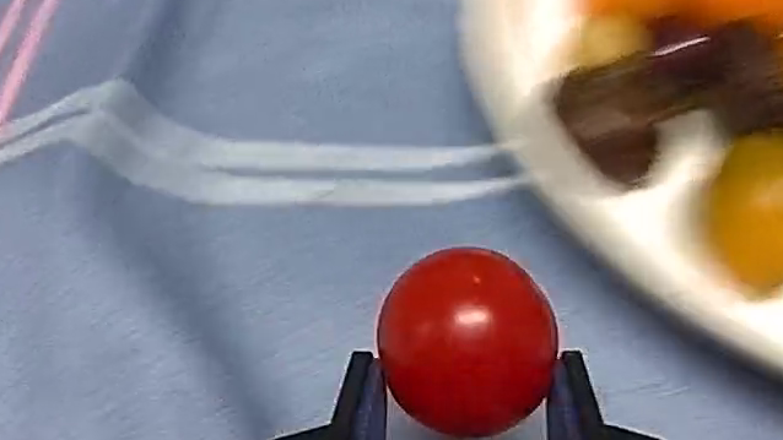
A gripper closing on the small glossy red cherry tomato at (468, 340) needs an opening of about 2.7 centimeters.
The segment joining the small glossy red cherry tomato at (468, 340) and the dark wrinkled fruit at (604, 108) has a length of 10.3 centimeters.
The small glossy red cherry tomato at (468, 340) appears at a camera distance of 10.7 centimeters.
